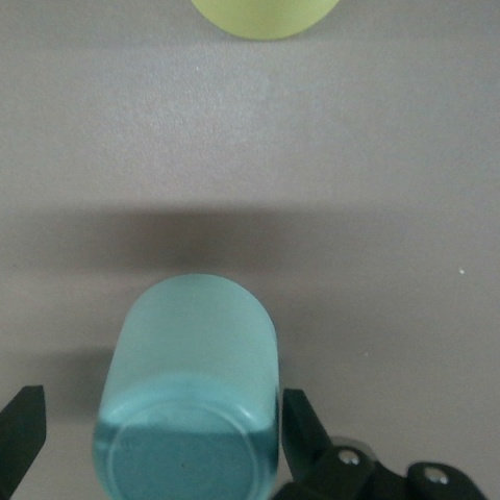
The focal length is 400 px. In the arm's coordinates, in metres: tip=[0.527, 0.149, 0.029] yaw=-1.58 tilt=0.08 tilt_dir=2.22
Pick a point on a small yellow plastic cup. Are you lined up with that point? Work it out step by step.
Small yellow plastic cup: at (255, 20)
Going straight down, the gripper lands at: (167, 398)
Offset right in the picture ≈ 0.035 m
Offset up in the picture ≈ 0.148 m
Picture right, in the arm's axes = (cos(yaw), sin(yaw)) = (cos(-1.58), sin(-1.58)) = (-0.009, -1.000)
Picture up, in the arm's axes = (-sin(yaw), cos(yaw)) = (1.000, -0.009)
Move = offset right × picture right + offset up × picture up = 0.035 × (-0.009, -1.000) + 0.148 × (1.000, -0.009) = (0.148, -0.036) m
Target = tip + move = (0.527, 0.149) + (0.148, -0.036) = (0.675, 0.113) m
Length of the move = √(0.148² + (-0.036)²) = 0.152 m
Lined up (within 0.02 m)? 0.152 ≥ 0.02, so no
